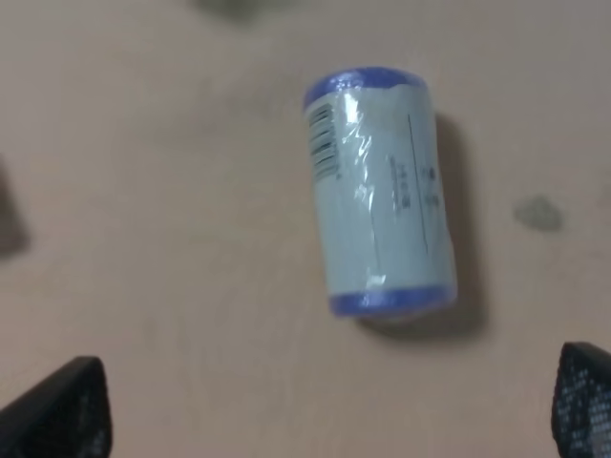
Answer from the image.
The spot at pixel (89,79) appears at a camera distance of 37.3 cm.
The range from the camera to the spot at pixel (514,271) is 33.2 cm.
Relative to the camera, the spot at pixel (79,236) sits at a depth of 35.9 cm.
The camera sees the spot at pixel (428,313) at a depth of 33.3 cm.
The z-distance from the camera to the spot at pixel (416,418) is 32.5 cm.
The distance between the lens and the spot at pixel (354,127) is 28.6 cm.
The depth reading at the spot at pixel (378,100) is 28.6 cm.
